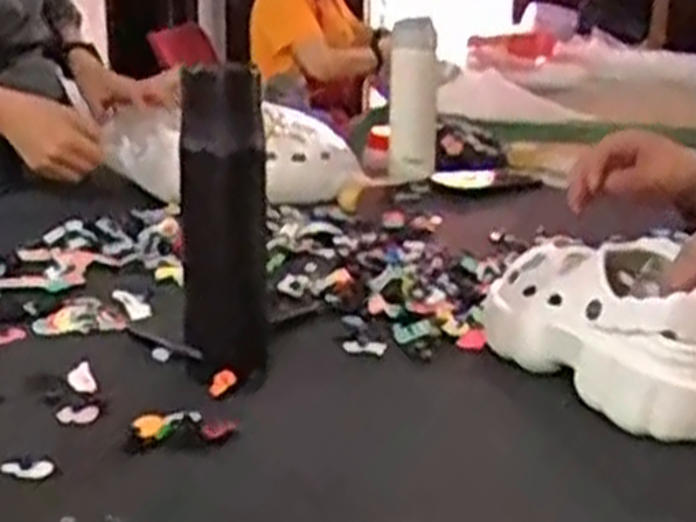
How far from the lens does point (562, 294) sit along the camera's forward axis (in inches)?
32.78

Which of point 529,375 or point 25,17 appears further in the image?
point 25,17

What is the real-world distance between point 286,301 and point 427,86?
25.19 inches

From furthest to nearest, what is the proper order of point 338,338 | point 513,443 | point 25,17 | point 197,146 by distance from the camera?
point 25,17 > point 338,338 > point 197,146 > point 513,443

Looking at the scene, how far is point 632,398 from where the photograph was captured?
2.444ft

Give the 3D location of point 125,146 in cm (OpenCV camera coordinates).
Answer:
(-28.1, -14.4, 135.0)

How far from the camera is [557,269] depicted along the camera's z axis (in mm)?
872

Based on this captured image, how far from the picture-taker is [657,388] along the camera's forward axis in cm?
72.6

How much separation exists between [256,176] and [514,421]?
0.265 metres

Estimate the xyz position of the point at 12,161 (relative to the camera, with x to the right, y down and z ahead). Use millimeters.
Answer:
(-435, -129, 1394)

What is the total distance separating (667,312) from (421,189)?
83.0 centimetres

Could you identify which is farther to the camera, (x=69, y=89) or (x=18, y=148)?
(x=69, y=89)

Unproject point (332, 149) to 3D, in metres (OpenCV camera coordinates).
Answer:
(-0.020, -0.152, 1.452)

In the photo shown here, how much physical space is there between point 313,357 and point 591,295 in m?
0.235

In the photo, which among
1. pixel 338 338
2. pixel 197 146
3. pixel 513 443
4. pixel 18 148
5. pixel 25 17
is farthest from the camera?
pixel 25 17

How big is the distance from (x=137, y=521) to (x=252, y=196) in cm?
28.3

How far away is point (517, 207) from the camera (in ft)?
4.903

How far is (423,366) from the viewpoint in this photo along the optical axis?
2.826 ft

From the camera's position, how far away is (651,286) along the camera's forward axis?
86.2 centimetres

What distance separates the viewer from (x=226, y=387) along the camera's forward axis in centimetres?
81.6

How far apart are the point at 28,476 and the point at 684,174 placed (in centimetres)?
66.3

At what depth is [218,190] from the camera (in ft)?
2.684

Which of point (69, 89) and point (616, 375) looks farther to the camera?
point (69, 89)
